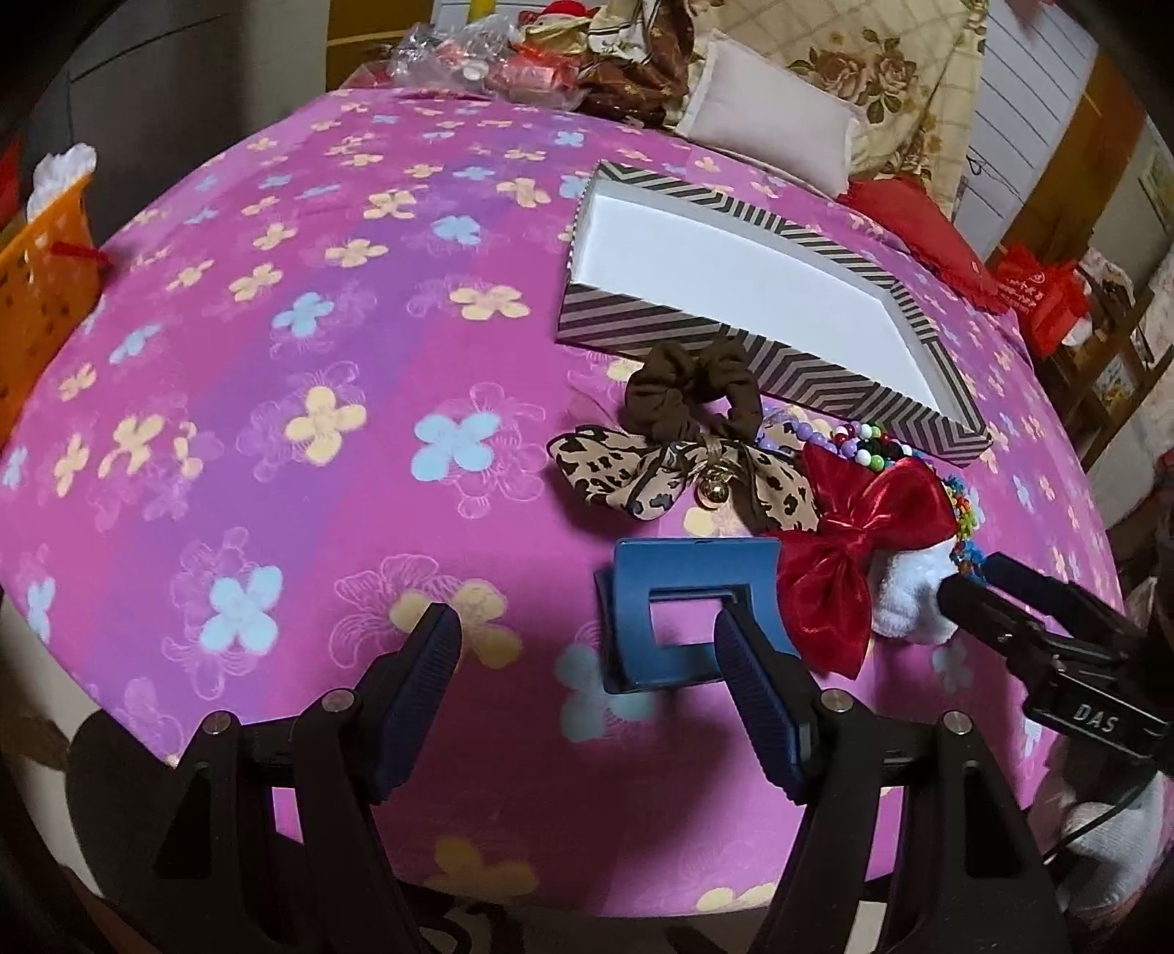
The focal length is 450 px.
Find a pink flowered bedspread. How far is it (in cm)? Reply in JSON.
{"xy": [295, 425], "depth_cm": 17.0}
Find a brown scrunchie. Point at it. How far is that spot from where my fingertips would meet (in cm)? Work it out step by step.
Where the fingertips would meet: pixel (587, 610), depth: about 13.1 cm
Brown scrunchie: pixel (666, 395), depth: about 18.6 cm
Ahead = object depth - fingertip depth = 18.6 - 13.1 = 5.5 cm
Right of the fingertips: about 3.3 cm
Down from the fingertips: about -7.6 cm
Total distance = sqrt(ahead^2 + right^2 + down^2) = sqrt(5.5^2 + 3.3^2 + (-7.6)^2) = 9.9 cm
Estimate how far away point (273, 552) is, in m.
0.142
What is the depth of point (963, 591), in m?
0.131
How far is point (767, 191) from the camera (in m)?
0.477
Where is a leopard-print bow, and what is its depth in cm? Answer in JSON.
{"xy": [621, 472], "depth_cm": 16.8}
